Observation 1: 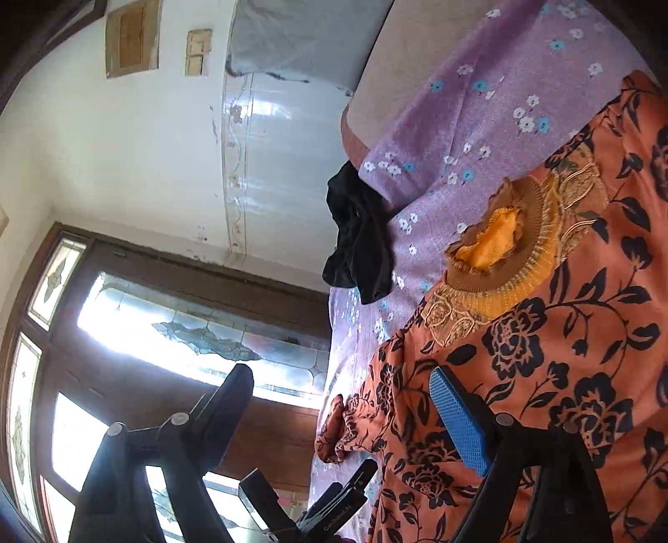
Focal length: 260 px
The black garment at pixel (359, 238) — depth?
56.8 cm
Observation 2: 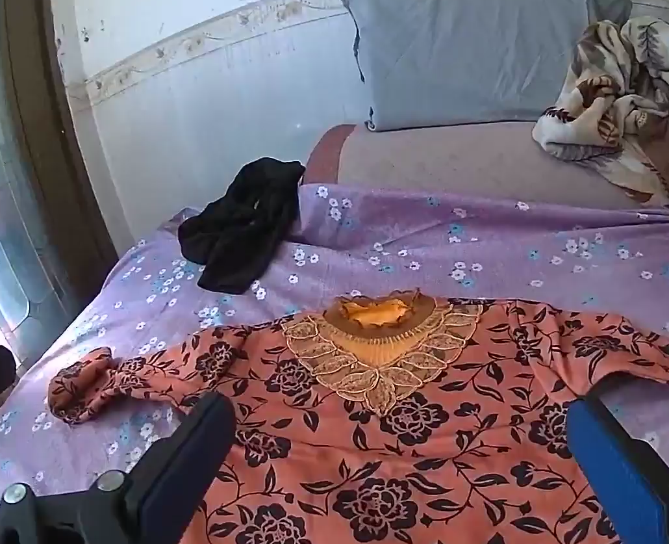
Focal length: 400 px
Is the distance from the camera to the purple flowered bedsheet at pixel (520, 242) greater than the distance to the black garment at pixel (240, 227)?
no
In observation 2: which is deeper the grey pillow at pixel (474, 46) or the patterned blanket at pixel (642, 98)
the grey pillow
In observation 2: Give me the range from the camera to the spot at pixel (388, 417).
41.3 cm
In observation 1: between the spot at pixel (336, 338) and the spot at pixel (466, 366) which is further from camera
the spot at pixel (336, 338)
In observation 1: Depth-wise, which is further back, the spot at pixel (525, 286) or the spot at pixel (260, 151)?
the spot at pixel (260, 151)
